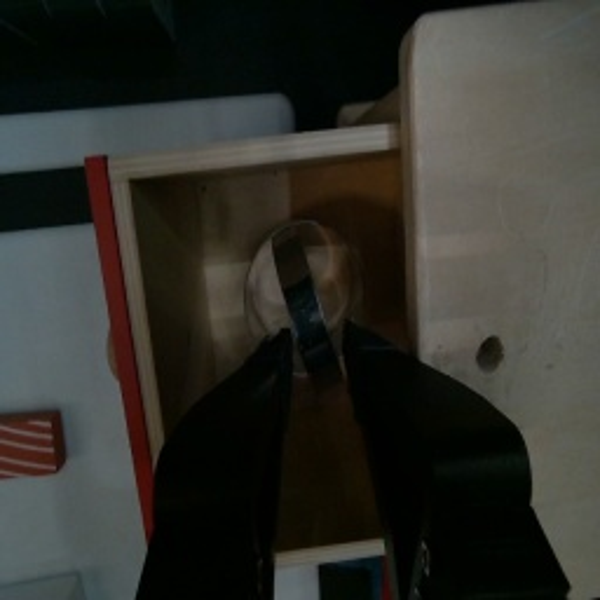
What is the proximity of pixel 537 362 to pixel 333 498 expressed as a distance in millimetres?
84

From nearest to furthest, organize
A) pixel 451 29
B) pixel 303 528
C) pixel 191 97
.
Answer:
pixel 451 29 → pixel 303 528 → pixel 191 97

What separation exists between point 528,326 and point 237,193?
0.146m

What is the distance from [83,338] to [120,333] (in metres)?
0.112

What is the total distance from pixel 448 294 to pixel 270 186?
121mm

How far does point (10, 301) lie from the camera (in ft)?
0.651

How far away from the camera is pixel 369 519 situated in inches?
5.52

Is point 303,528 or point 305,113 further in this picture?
point 305,113

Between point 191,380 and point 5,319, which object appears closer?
point 191,380

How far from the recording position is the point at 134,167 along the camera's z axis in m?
0.110

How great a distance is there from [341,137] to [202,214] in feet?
0.362

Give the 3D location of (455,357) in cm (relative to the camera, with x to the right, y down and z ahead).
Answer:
(4.6, 1.3, 11.1)

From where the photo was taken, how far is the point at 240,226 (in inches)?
8.01

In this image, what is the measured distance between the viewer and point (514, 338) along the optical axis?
11.2 cm

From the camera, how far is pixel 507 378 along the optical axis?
11.4 centimetres

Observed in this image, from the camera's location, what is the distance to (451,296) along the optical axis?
10.7 cm

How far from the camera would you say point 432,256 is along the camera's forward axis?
0.346 feet

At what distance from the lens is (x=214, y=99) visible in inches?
7.77

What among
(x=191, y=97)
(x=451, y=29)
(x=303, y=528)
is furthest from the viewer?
(x=191, y=97)

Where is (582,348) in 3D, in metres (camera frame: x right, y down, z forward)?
(0.088, 0.012, 0.114)

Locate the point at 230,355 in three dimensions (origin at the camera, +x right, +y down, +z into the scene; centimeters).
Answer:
(-4.1, 2.5, 21.2)

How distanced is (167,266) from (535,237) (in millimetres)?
126

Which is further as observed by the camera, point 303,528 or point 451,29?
point 303,528
